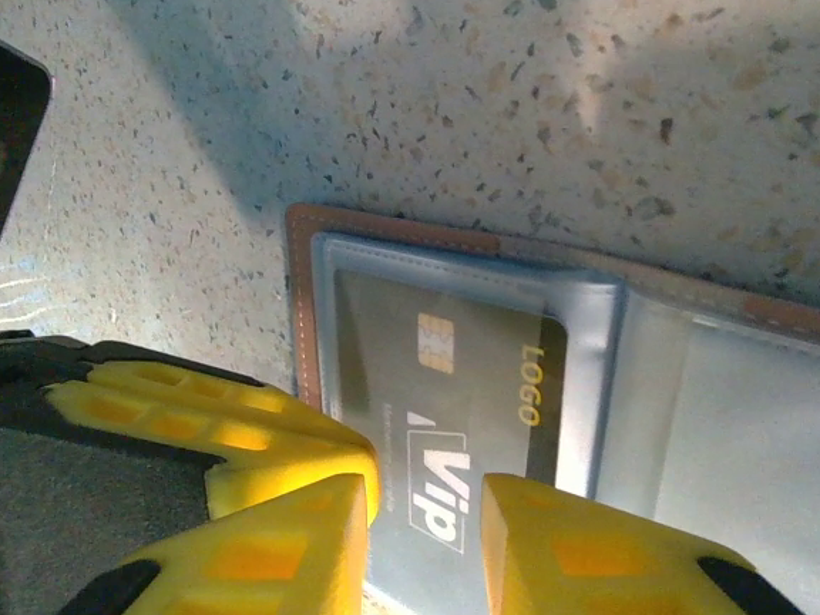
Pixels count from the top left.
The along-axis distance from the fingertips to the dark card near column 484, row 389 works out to 1.5 centimetres.
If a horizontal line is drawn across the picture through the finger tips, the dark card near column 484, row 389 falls above it.
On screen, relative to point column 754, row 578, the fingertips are higher.
